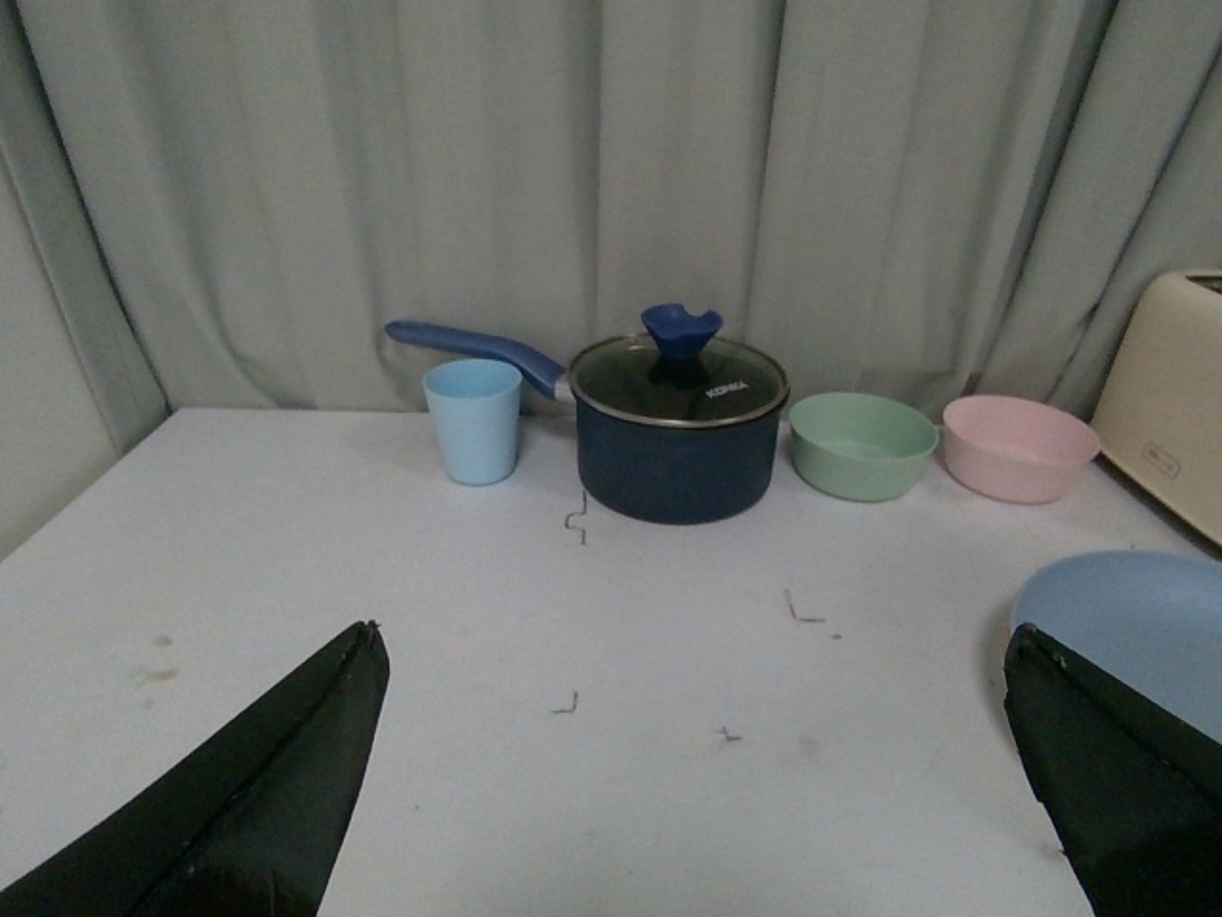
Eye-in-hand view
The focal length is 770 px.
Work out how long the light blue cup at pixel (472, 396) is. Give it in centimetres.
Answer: Around 10.2 cm, longest side.
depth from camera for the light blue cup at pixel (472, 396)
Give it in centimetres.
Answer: I'd estimate 62.7 cm.
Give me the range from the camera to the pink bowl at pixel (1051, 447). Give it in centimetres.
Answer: It's 64.8 cm away.
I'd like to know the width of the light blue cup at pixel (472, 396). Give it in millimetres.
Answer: It measures about 65 mm.
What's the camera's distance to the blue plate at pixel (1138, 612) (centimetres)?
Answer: About 47.7 cm.
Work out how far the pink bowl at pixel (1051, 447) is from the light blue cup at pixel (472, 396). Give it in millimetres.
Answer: Around 493 mm, point to point.
